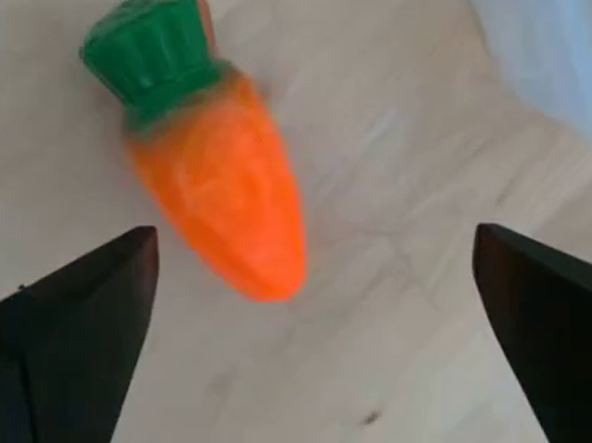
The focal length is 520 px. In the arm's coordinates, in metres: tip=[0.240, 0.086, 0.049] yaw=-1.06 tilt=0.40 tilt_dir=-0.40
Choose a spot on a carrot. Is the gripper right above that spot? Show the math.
Carrot: at (204, 138)
Where the gripper would land: (265, 211)
Error right in the picture ≈ -0.017 m
Error up in the picture ≈ 0.020 m
Picture right, in the arm's axes = (cos(yaw), sin(yaw)) = (cos(-1.06), sin(-1.06)) = (0.489, -0.872)
Picture up, in the arm's axes = (-sin(yaw), cos(yaw)) = (0.872, 0.489)
Move = error right · picture right + error up · picture up = -0.017 · (0.489, -0.872) + 0.020 · (0.872, 0.489) = (0.009, 0.025) m
Target = tip + move = (0.240, 0.086) + (0.009, 0.025) = (0.249, 0.111) m
Length of the move = √(0.009² + 0.025²) = 0.027 m
Lined up (within 0.02 m)? 0.027 ≥ 0.02, so no
